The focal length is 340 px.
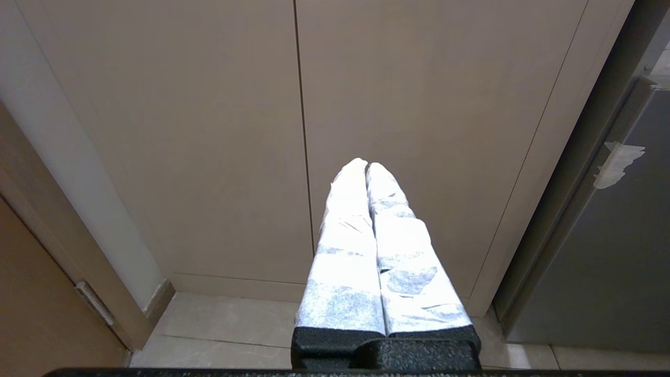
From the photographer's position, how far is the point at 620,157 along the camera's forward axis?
0.584 m

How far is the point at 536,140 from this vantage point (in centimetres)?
68.6

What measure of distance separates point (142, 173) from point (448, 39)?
29.00 inches

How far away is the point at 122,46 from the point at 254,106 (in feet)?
0.860

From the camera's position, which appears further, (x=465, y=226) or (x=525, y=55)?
(x=465, y=226)

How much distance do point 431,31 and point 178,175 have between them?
637mm

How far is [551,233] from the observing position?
0.764m

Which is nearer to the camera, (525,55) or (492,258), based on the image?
(525,55)

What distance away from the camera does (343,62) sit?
612mm

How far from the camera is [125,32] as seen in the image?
61.7 centimetres

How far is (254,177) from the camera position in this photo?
0.796 metres

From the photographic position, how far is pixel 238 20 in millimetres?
581

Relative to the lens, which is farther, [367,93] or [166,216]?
[166,216]

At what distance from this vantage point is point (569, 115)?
0.622 m

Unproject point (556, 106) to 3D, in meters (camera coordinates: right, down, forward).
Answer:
(0.406, -0.161, 0.626)

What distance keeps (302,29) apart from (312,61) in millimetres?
58

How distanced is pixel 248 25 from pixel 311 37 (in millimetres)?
109

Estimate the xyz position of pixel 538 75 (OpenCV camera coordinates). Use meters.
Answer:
(0.364, -0.212, 0.611)

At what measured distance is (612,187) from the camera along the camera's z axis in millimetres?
625

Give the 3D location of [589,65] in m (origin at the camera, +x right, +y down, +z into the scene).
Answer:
(0.423, -0.212, 0.566)

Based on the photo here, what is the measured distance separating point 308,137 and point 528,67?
0.427 m
